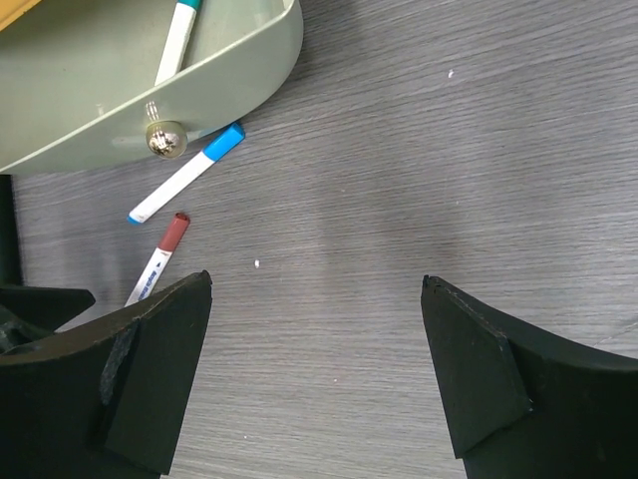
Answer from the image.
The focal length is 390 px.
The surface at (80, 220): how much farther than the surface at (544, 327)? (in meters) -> 0.136
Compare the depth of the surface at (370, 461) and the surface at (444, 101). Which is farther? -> surface at (370, 461)
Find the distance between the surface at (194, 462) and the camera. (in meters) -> 0.317
